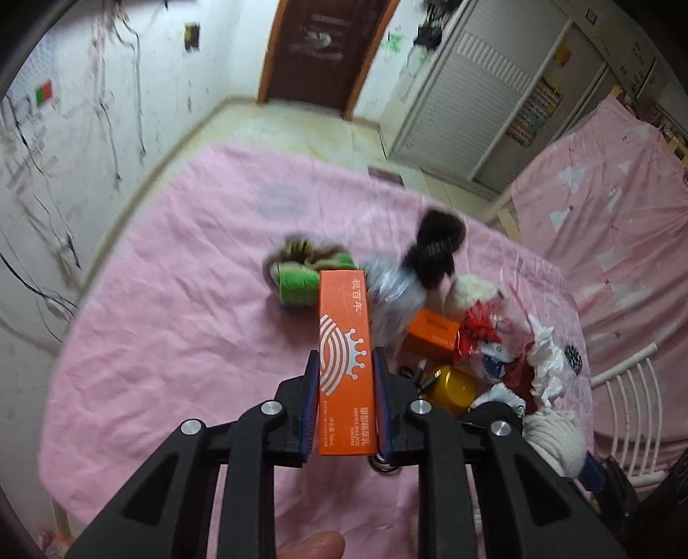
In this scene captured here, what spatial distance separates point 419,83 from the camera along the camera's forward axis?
1.335 metres

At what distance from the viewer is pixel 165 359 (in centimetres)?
13.0

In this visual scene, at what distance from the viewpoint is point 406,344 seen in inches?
7.05

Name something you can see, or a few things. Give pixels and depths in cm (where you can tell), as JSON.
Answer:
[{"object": "green roll", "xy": [297, 286], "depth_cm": 14.8}, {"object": "pink bedspread", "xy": [172, 301], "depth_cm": 15.0}, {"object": "tall orange box", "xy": [344, 344], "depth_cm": 11.4}, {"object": "crumpled clear plastic wrapper", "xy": [396, 293]}, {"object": "yellow round container", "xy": [456, 389], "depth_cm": 15.8}]

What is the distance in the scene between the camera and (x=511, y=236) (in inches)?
55.56

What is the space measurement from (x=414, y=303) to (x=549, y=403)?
0.127 m

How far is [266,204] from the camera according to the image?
219 mm

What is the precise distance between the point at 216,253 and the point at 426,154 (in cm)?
207.1

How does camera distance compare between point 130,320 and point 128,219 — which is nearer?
point 130,320

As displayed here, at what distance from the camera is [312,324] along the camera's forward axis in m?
0.176

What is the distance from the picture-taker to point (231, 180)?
22.2 centimetres

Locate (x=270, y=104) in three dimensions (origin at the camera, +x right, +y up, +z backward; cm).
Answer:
(-69.2, 174.0, -191.6)

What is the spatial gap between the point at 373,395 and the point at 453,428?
0.041 meters

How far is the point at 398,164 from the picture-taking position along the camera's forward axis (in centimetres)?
187.9

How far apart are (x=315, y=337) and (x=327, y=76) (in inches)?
97.69

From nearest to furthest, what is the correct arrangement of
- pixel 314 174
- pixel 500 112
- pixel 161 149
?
pixel 314 174
pixel 161 149
pixel 500 112

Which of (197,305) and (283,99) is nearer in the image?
(197,305)

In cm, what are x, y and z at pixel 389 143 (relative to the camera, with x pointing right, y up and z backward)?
(34.7, 117.5, -182.0)
